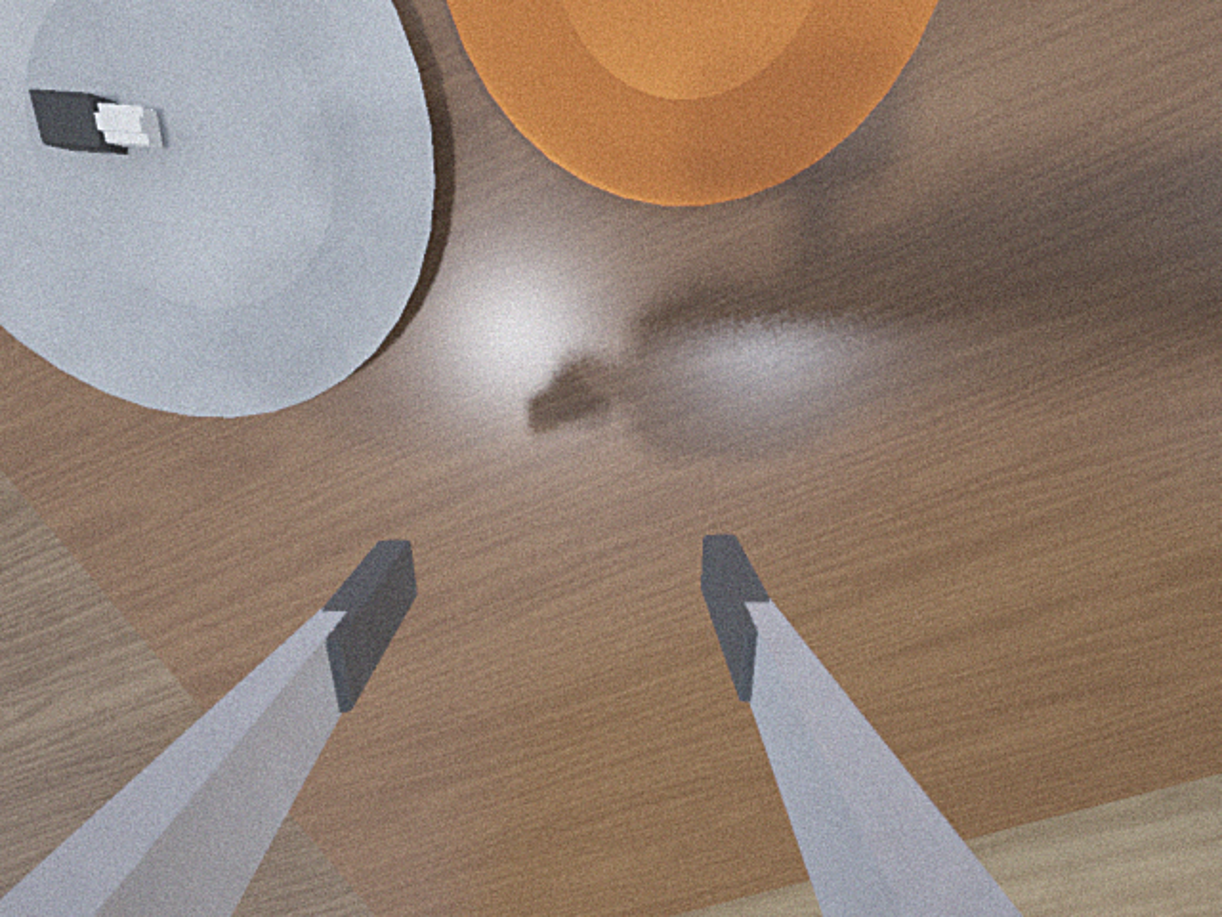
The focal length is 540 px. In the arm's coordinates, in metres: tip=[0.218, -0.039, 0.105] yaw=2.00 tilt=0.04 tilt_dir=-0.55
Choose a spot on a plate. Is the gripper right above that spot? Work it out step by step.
Plate: pixel (228, 203)
Where the gripper would land: (583, 436)
Error right in the image ≈ -0.132 m
Error up in the image ≈ 0.094 m
Image right, in the arm's axes = (cos(yaw), sin(yaw)) = (cos(2.00), sin(2.00)) = (-0.416, 0.909)
Image up, in the arm's axes = (-sin(yaw), cos(yaw)) = (-0.909, -0.416)
Move = error right × image right + error up × image up = -0.132 × (-0.416, 0.909) + 0.094 × (-0.909, -0.416) = (-0.031, -0.159) m
New position = tip + move = (0.218, -0.039) + (-0.031, -0.159) = (0.187, -0.198) m
Distance to move = √((-0.031)² + (-0.159)²) = 0.162 m
Lined up (within 0.02 m)? 0.162 ≥ 0.02, so no
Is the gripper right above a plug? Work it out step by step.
Plug: pixel (92, 123)
Where the gripper would land: (583, 436)
Error right in the image ≈ -0.165 m
Error up in the image ≈ 0.118 m
Image right, in the arm's axes = (cos(yaw), sin(yaw)) = (cos(2.00), sin(2.00)) = (-0.416, 0.909)
Image up, in the arm's axes = (-sin(yaw), cos(yaw)) = (-0.909, -0.416)
Move = error right × image right + error up × image up = -0.165 × (-0.416, 0.909) + 0.118 × (-0.909, -0.416) = (-0.039, -0.199) m
New position = tip + move = (0.218, -0.039) + (-0.039, -0.199) = (0.179, -0.238) m
Distance to move = √((-0.039)² + (-0.199)²) = 0.203 m
Lined up (within 0.02 m)? 0.203 ≥ 0.02, so no
